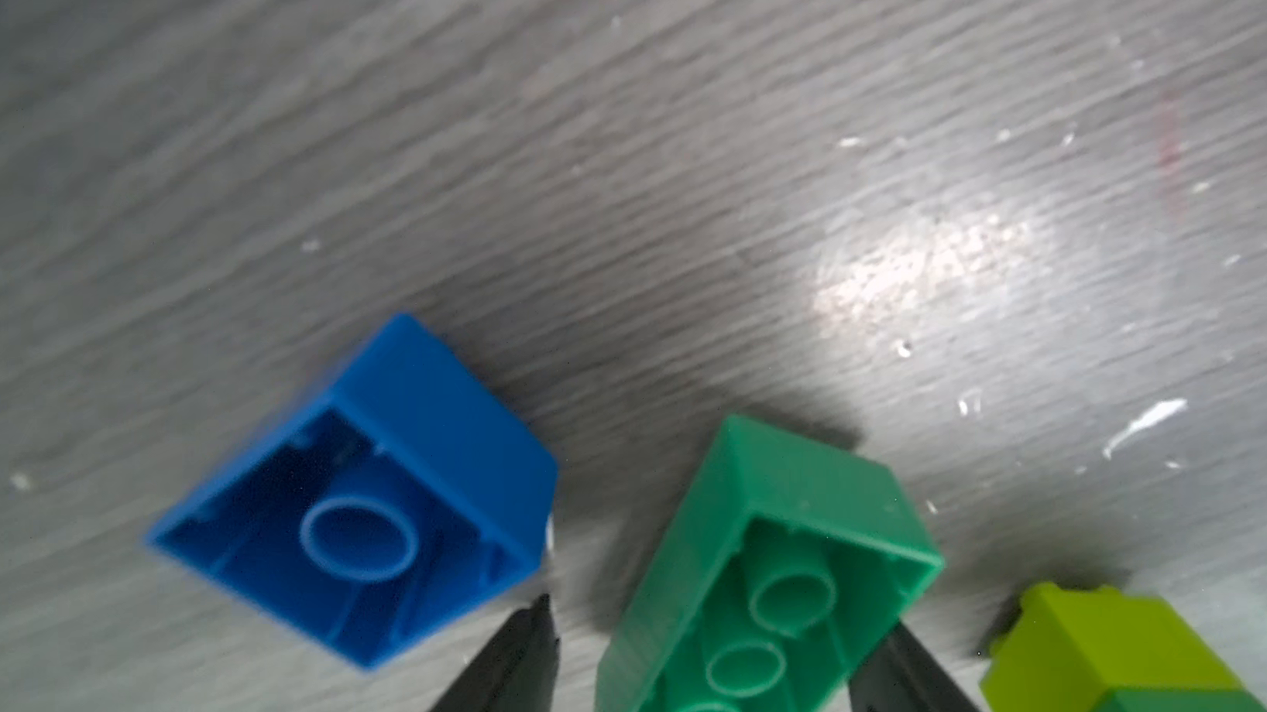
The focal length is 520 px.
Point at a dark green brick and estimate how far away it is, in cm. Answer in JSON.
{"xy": [756, 624], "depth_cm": 7.7}
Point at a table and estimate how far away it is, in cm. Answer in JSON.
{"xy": [659, 141], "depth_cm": 6.6}
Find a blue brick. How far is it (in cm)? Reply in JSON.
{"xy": [369, 495], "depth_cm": 6.0}
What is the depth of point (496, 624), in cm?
10.2
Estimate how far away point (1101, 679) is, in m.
0.094
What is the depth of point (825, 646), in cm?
8.2
